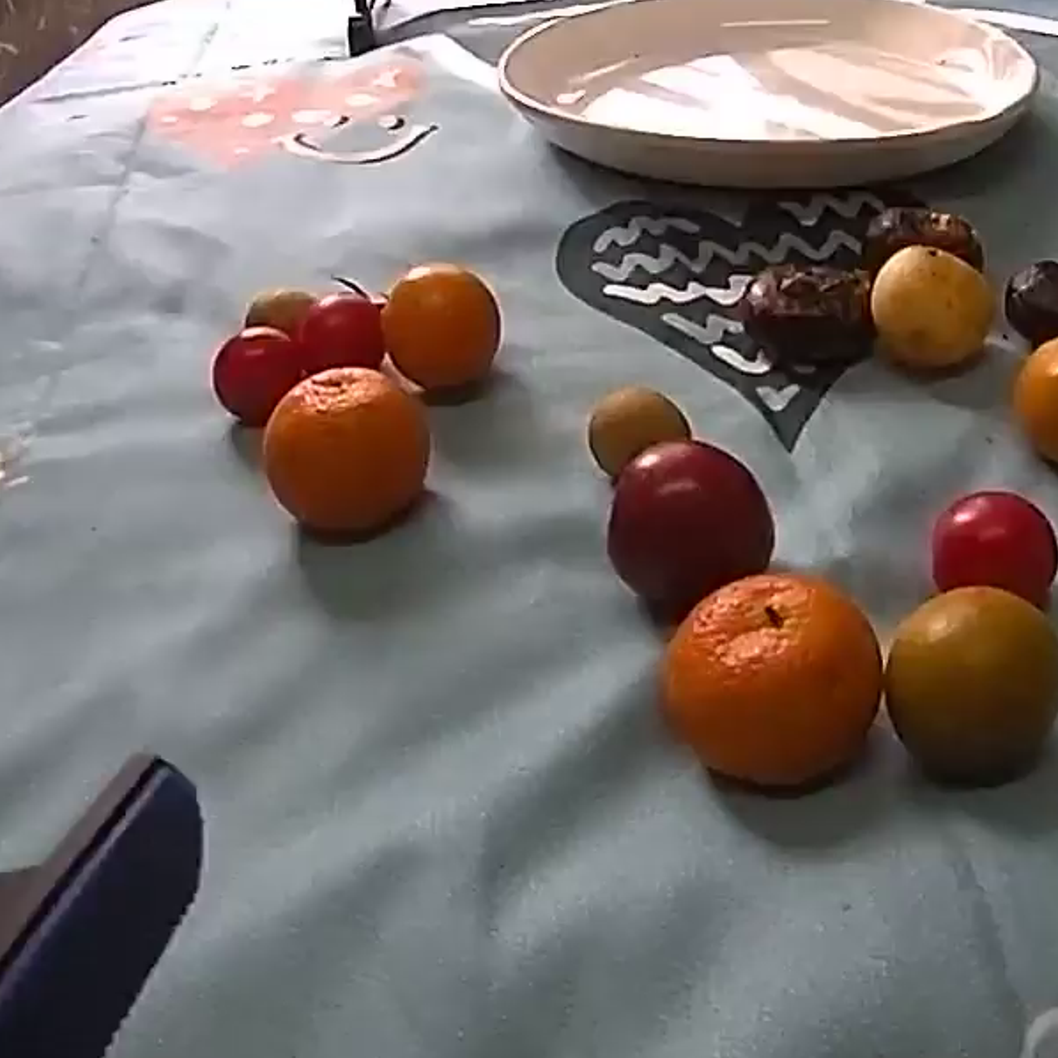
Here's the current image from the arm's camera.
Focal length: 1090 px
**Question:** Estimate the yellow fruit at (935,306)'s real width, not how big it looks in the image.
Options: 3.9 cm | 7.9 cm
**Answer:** 3.9 cm

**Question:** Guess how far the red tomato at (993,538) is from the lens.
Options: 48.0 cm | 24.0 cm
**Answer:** 24.0 cm

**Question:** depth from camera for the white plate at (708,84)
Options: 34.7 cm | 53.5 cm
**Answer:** 53.5 cm

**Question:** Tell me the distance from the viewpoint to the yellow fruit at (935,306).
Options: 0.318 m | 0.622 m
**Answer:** 0.318 m

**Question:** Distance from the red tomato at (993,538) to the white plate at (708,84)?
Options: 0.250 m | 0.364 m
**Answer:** 0.364 m

